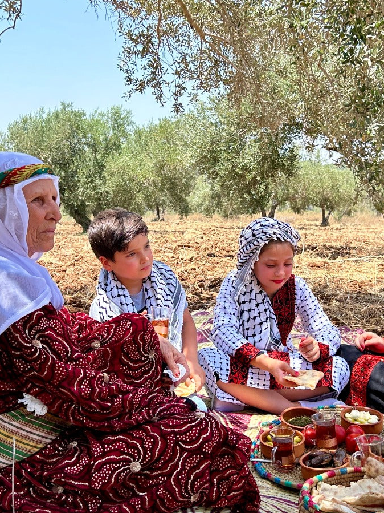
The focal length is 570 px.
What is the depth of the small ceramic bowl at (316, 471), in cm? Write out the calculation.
Edges: (301, 471), (349, 455)
Physical size ≈ 24.4 cm
Size in pixels = √((349 − 301)² + (471 − 455)²) = 51 px
Distance from the camera = focal length × physical size ÷ size in pixels = 570 × 24.4 ÷ 51 = 272.7 cm
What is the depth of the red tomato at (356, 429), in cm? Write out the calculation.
Edges: (345, 430), (364, 431)
Physical size ≈ 9.9 cm
Size in pixels = √((364 − 345)² + (431 − 430)²) = 19 px
Distance from the camera = focal length × physical size ÷ size in pixels = 570 × 9.9 ÷ 19 = 297.0 cm
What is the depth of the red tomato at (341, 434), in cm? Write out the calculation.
Edges: (338, 424), (340, 444)
Physical size ≈ 10.9 cm
Size in pixels = √((340 − 338)² + (444 − 424)²) = 20 px
Distance from the camera = focal length × physical size ÷ size in pixels = 570 × 10.9 ÷ 20 = 310.6 cm
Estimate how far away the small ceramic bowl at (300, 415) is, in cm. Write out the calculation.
Edges: (281, 412), (317, 412)
Physical size ≈ 21.0 cm
Size in pixels = 317 − 281 = 36 px
Distance from the camera = focal length × physical size ÷ size in pixels = 570 × 21.0 ÷ 36 = 332.5 cm
